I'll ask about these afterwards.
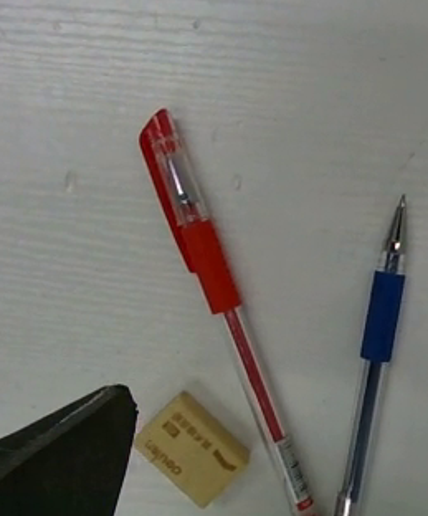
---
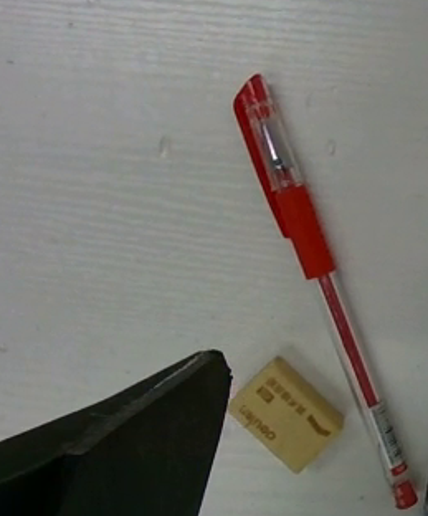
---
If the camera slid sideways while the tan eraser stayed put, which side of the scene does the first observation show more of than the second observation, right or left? right
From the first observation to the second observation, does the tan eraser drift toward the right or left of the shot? right
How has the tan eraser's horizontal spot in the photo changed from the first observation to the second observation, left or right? right
